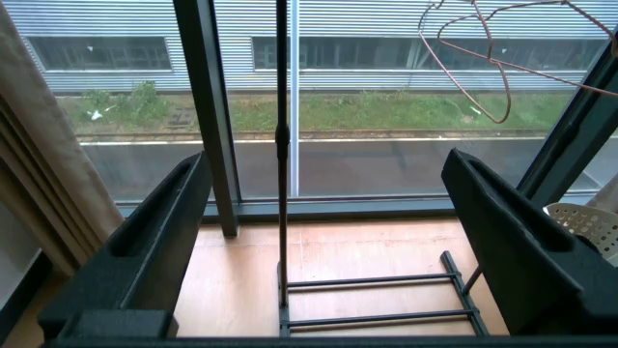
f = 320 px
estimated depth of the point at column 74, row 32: 3.7 feet
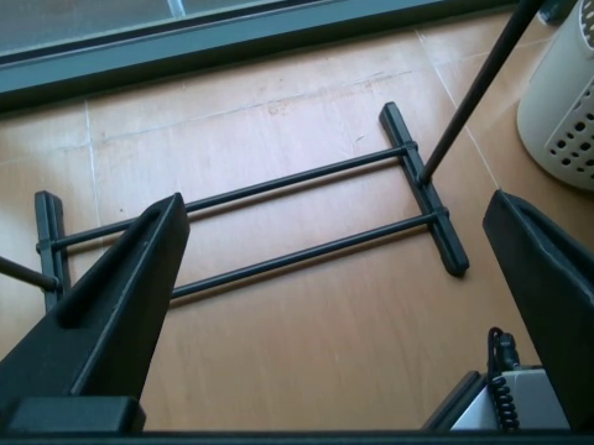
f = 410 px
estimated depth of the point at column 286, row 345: 2.4 feet
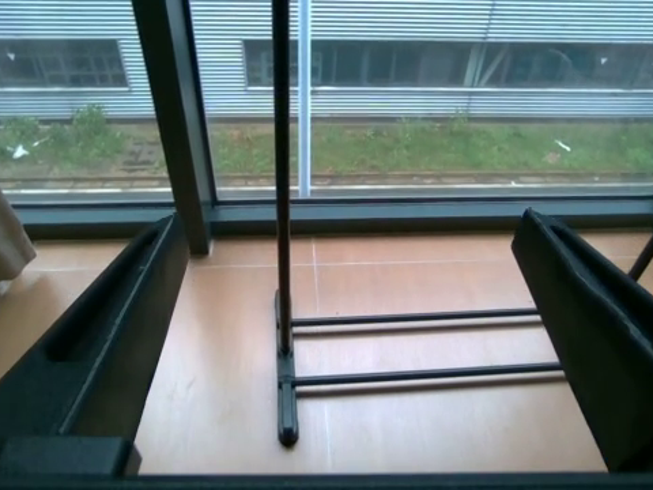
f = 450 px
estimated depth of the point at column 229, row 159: 4.5 feet
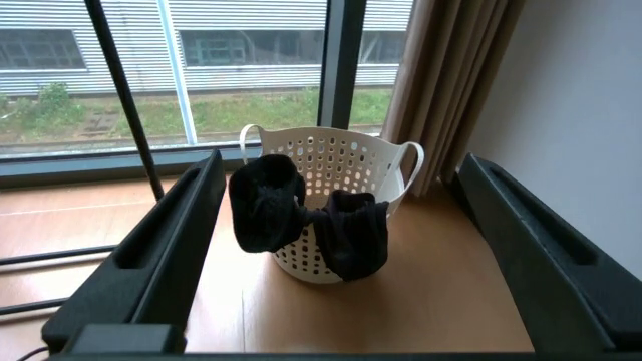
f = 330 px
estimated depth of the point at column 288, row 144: 3.1 feet
